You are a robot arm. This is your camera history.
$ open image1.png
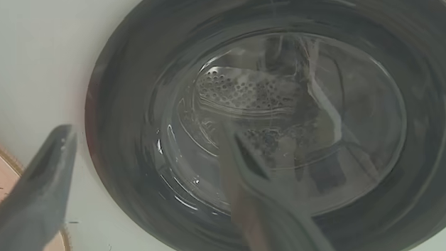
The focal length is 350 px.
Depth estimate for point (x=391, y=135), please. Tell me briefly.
18.6 inches.
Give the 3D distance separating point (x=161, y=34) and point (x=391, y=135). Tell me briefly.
Around 12.1 inches.
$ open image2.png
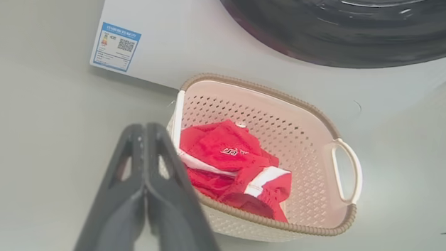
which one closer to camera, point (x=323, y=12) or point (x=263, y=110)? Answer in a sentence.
The nearer one is point (x=323, y=12).
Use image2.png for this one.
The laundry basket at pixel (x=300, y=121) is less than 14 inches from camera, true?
nope
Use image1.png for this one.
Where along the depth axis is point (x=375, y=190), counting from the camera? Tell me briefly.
19.9 inches, roughly.
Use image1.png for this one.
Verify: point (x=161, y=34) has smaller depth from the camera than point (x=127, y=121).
yep
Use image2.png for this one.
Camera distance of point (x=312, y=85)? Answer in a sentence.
The camera is 27.5 inches from point (x=312, y=85).
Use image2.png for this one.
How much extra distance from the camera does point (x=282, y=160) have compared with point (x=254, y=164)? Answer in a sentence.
Point (x=282, y=160) sits 4.2 inches further back.
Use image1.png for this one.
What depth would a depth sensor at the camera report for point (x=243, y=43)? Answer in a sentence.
The camera is 16.4 inches from point (x=243, y=43).
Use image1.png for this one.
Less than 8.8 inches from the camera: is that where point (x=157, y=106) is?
nope
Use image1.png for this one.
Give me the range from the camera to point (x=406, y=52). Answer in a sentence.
I'd estimate 15.1 inches.
